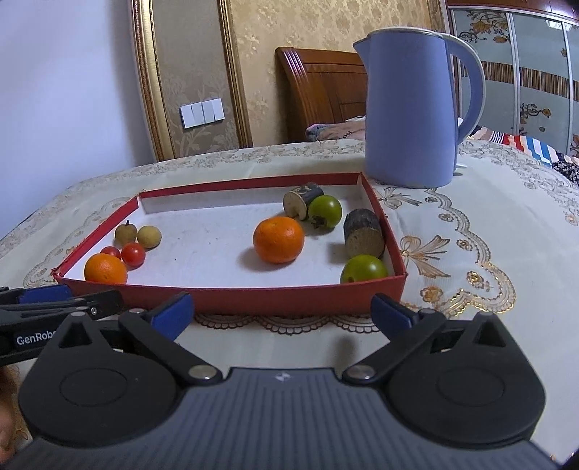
Of the two, the spot at pixel (172, 349) and the spot at pixel (171, 177), the one nearest the camera is the spot at pixel (172, 349).
distance from the spot at pixel (245, 278) to the spot at pixel (420, 174) is roughly 28 cm
Seen from the camera, of the spot at pixel (206, 101) and the spot at pixel (290, 331) the further one is the spot at pixel (206, 101).
The distance between the lens and the spot at pixel (245, 278) is 22 cm.
Weighing the spot at pixel (420, 174) against the spot at pixel (291, 349) for camera distance, the nearer is the spot at pixel (291, 349).
